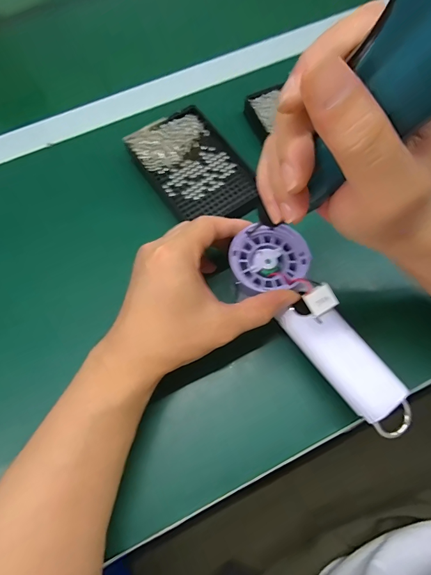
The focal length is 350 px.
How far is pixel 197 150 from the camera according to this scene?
377 millimetres

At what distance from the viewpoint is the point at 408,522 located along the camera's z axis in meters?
0.362

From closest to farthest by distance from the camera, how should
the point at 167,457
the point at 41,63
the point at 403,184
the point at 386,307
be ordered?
the point at 403,184
the point at 167,457
the point at 386,307
the point at 41,63

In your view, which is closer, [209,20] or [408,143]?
[408,143]

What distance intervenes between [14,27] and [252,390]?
1.274 m

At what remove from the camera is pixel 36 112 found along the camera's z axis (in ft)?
3.900

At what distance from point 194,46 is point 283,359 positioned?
3.743 feet

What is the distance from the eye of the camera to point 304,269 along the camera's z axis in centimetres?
28.5

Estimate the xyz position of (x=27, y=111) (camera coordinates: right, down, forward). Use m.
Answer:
(-0.622, -0.582, 1.172)

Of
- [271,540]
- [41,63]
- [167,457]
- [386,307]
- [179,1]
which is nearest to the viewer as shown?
[167,457]

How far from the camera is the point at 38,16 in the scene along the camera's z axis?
1041 mm

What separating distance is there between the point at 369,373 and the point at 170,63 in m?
1.237

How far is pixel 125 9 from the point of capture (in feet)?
3.493

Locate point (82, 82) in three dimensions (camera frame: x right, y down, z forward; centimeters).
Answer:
(-44.9, -68.8, 119.4)

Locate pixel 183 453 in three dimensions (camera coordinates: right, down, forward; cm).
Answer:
(-2.6, 13.4, 28.7)

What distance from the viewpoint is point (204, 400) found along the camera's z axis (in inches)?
11.82

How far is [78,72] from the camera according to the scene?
46.13 inches

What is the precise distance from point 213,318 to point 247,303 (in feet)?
0.095

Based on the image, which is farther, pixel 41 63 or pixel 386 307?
pixel 41 63

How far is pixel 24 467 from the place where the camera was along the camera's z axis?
22.5 cm

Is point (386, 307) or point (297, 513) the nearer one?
point (386, 307)

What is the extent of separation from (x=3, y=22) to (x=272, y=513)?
1.359 m

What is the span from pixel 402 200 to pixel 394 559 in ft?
1.120
